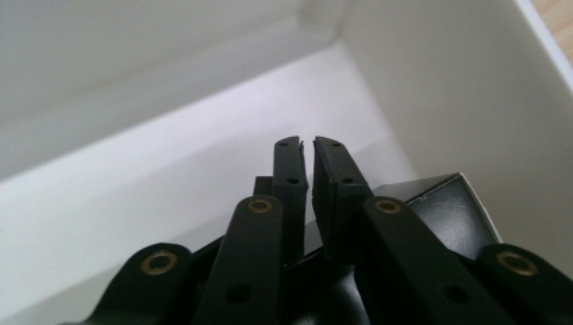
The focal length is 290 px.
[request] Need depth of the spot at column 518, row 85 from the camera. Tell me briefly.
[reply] It's about 8.6 cm away.
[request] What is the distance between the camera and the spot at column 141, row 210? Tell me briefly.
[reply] About 13.2 cm from the camera.
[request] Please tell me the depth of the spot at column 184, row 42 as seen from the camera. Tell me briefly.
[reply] Around 13.6 cm.
